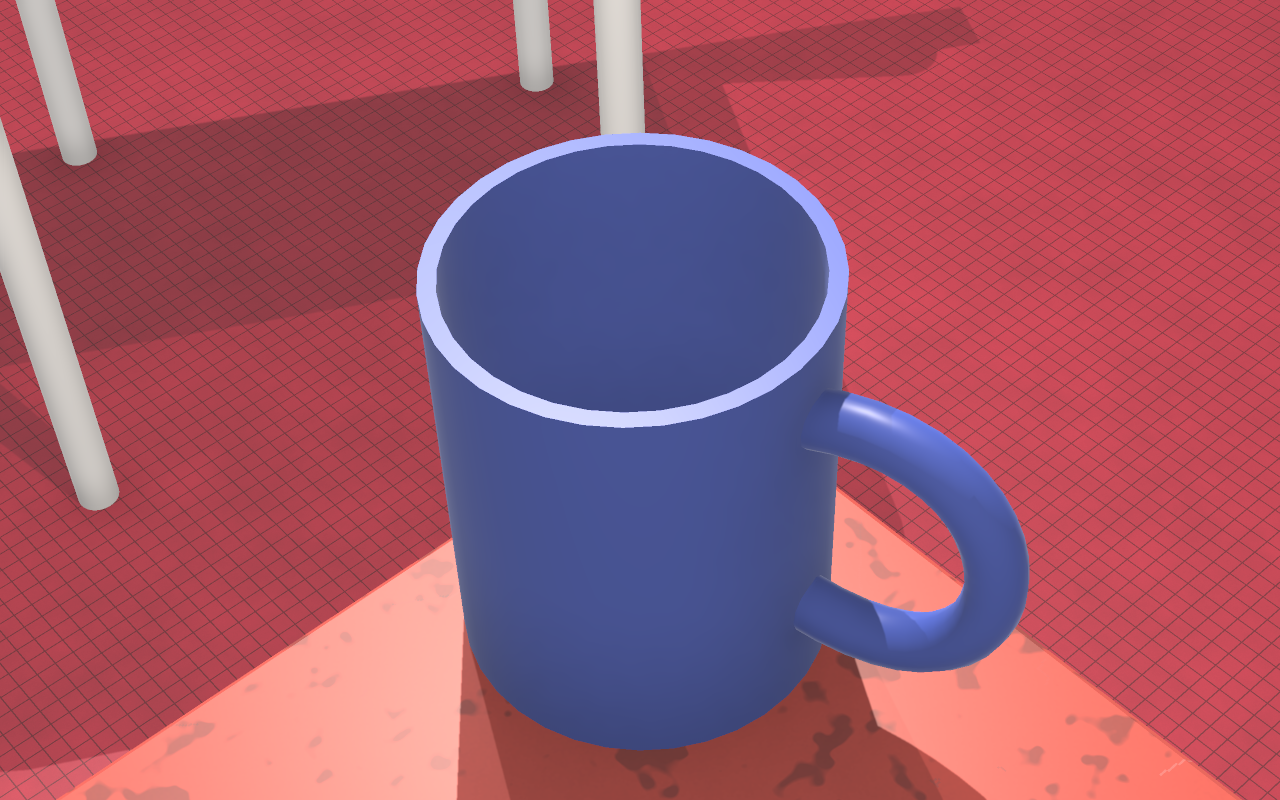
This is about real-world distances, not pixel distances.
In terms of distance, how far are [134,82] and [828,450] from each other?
1540 millimetres

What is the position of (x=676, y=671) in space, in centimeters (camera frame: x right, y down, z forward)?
(0.6, 4.4, 33.8)

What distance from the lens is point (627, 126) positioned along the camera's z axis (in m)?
1.288

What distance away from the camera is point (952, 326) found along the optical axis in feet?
5.000

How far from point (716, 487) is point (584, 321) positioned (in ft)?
0.220

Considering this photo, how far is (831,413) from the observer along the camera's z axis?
12.19 inches

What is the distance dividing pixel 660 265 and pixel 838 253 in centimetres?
4.7

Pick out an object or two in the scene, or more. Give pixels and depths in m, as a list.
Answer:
- mug [683, 508]: 0.309 m

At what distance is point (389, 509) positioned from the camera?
1.417 metres

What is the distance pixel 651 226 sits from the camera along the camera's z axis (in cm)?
35.1

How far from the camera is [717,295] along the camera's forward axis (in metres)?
0.358

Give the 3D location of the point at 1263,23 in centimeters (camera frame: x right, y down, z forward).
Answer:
(53.2, -32.1, 176.7)

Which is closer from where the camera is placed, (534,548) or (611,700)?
(534,548)

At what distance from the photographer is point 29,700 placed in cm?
131.5

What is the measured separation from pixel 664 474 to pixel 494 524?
35 mm

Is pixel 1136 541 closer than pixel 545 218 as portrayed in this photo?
No

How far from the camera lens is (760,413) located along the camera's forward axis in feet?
0.988

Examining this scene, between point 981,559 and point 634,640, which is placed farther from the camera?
point 634,640
